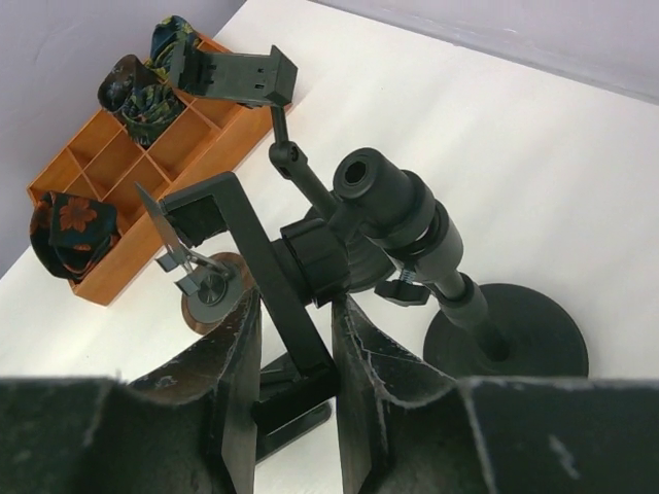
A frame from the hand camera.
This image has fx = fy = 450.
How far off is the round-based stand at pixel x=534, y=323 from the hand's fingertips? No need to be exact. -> Something like 24 cm.
